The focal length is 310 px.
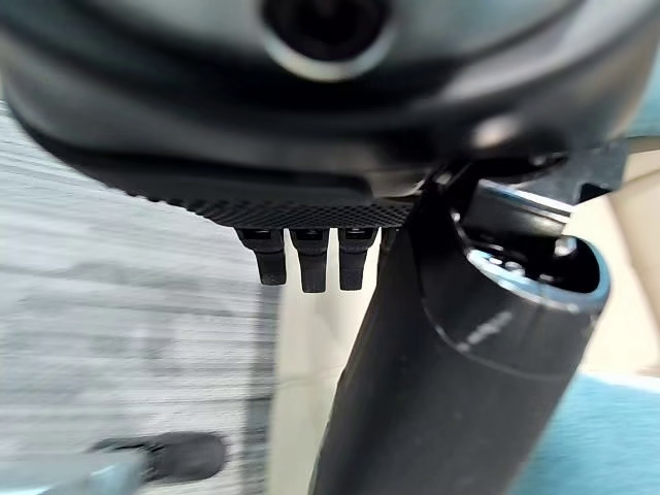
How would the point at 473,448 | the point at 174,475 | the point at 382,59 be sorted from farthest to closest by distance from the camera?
1. the point at 174,475
2. the point at 473,448
3. the point at 382,59

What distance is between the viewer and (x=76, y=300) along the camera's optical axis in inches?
20.73

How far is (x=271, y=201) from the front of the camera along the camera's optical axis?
0.074 m

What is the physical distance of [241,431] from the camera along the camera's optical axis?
0.566 meters

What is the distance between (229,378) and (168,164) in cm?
60.1

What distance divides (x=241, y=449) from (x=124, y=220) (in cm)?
46.9

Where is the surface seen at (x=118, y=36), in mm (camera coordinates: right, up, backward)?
(-31, 31, -43)

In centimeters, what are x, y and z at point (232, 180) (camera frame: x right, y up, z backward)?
(-2.3, 1.6, -6.4)

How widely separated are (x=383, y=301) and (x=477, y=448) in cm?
4.0

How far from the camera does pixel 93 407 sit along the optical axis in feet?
1.640

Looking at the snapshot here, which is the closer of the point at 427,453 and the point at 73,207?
the point at 427,453

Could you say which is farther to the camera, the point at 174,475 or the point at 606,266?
the point at 174,475

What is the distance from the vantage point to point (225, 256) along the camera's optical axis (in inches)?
24.87

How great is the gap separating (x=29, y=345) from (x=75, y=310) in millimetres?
78

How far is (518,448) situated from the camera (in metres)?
0.072

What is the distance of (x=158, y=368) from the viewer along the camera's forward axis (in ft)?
1.781

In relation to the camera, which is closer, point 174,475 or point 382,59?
point 382,59

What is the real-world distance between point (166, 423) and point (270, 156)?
0.625 metres

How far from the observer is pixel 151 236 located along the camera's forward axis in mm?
590

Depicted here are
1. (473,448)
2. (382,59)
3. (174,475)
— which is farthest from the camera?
(174,475)

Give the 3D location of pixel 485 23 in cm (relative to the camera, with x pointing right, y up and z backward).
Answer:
(1.9, 3.2, -4.2)

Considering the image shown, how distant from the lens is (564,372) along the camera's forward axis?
0.206 feet
